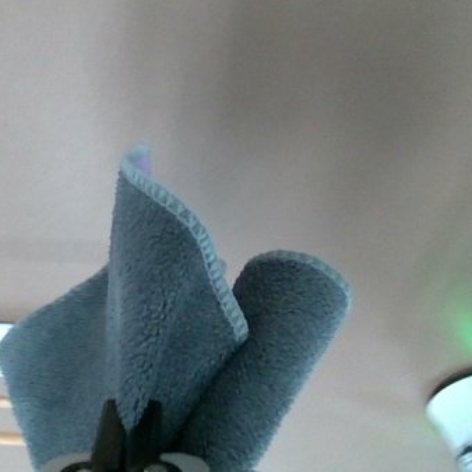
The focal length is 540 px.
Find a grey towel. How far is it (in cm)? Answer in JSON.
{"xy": [155, 328], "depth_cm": 15.0}
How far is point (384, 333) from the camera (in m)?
0.727
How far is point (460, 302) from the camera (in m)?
0.691
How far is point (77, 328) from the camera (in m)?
0.174
